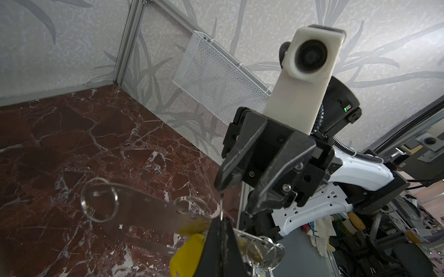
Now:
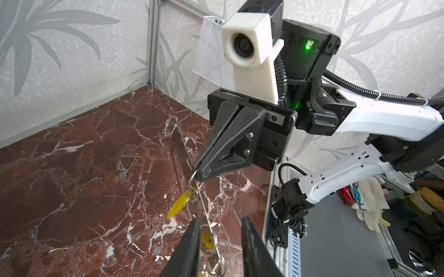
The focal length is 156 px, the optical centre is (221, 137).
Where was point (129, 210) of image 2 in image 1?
[65, 248]
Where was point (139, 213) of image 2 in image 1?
[81, 252]
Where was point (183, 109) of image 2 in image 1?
[154, 119]
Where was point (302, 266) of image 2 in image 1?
out of view
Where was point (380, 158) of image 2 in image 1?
[346, 199]
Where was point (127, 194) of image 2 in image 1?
[66, 224]
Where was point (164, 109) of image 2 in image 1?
[132, 115]
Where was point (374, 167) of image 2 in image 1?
[340, 207]
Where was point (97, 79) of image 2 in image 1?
[44, 65]
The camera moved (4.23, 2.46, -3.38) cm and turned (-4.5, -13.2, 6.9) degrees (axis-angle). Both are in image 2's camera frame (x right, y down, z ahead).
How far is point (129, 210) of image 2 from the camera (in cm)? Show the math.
Same point in image 1: (65, 248)
Lens distortion: small, but non-square pixels can throw off triangulation
Depth by eye ≈ 39.7 cm
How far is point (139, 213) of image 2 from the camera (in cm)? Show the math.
Same point in image 1: (81, 252)
Lens distortion: small, but non-square pixels can throw off triangulation
Depth by eye ≈ 40.0 cm
